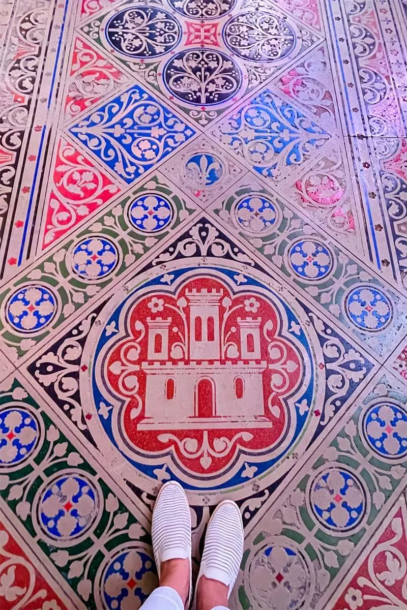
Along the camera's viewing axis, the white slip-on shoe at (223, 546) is 130.9cm out.
